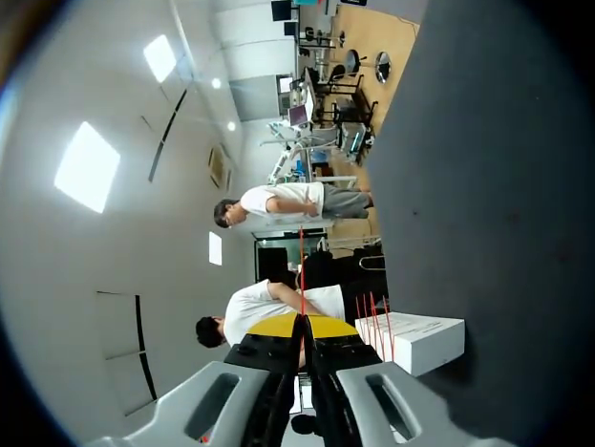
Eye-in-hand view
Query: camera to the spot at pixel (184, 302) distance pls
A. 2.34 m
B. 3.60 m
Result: A
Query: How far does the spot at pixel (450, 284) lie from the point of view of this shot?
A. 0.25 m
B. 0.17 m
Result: A
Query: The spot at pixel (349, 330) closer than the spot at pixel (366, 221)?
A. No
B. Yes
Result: B
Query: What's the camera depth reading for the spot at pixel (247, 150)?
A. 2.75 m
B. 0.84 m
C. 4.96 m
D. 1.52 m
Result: C
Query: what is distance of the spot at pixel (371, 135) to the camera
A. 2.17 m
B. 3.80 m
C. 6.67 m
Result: A
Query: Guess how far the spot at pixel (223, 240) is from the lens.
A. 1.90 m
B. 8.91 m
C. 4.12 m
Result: C
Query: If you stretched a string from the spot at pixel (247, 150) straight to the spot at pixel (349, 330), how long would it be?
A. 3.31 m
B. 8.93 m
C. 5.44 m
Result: C
